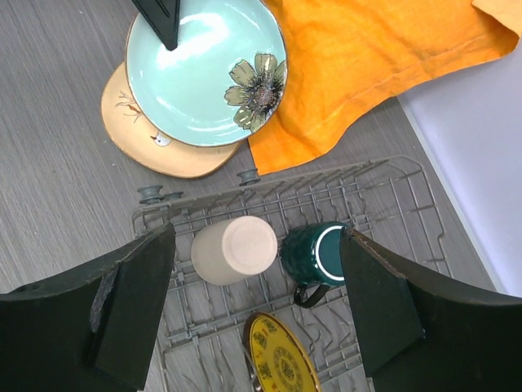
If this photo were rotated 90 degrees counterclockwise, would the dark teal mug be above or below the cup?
Above.

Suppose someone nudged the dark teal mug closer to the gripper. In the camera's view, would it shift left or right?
Left.

